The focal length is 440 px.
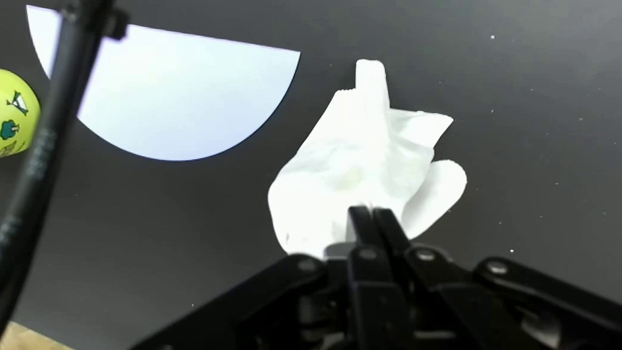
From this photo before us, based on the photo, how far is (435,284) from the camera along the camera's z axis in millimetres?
109

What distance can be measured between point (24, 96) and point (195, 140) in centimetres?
16.9

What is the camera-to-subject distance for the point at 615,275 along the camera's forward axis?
41.0cm

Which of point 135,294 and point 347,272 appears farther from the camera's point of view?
point 135,294

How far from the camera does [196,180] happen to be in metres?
0.432

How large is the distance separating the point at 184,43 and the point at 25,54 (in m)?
0.163

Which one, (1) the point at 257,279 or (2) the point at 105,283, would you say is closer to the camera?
(1) the point at 257,279

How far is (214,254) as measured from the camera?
17.80 inches

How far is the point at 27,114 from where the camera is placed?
41.3 centimetres

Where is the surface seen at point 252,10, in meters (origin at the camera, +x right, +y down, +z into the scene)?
(-0.051, -0.143, 0.382)

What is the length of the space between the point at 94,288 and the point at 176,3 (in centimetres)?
32.1

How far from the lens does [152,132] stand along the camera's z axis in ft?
1.382

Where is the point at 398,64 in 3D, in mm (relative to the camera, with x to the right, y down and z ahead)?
(74, -95, 381)

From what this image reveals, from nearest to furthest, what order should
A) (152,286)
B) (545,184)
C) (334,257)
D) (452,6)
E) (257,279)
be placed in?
(257,279) → (334,257) → (452,6) → (545,184) → (152,286)

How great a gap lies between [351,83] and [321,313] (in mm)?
295

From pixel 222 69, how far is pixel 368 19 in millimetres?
135

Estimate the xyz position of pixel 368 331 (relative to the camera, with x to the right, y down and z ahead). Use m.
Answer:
(0.011, 0.031, 0.088)

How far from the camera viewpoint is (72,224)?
0.462m

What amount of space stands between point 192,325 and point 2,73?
0.438 metres

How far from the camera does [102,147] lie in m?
0.433

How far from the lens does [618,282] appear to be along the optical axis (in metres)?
0.412

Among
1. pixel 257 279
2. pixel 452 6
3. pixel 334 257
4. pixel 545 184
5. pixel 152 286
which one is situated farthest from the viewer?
pixel 152 286

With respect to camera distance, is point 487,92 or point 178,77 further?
point 178,77
